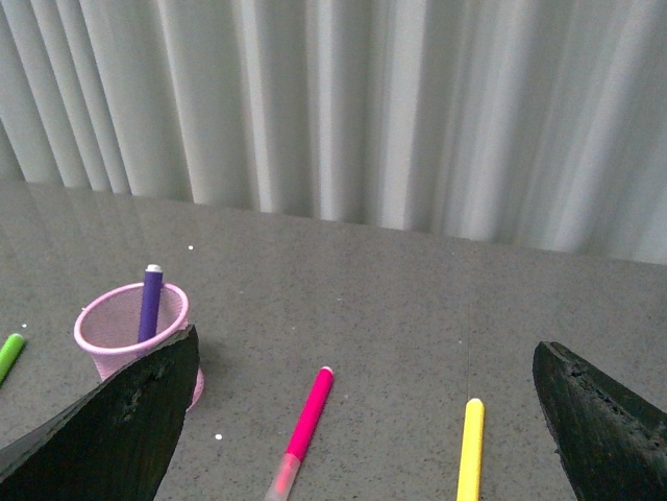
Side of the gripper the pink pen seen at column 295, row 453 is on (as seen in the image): left
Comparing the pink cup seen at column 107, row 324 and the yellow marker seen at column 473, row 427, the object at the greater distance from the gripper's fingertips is the pink cup.
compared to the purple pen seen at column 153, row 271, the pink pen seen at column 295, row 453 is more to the right in this shot.
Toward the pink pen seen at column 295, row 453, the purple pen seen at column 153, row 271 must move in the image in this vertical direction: down.
